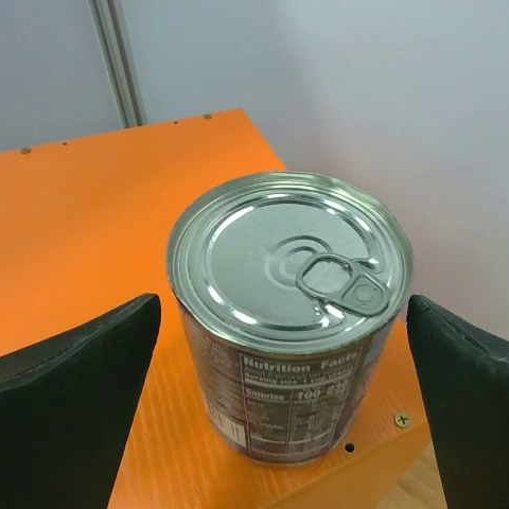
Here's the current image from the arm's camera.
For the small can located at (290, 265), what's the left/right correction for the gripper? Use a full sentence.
Seen from the wrist camera, the small can located at (290, 265) is offset from the fingertips by 0.1 inches to the right.
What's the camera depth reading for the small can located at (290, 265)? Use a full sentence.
Along the camera's viewing axis, the small can located at (290, 265) is 5.6 inches out.
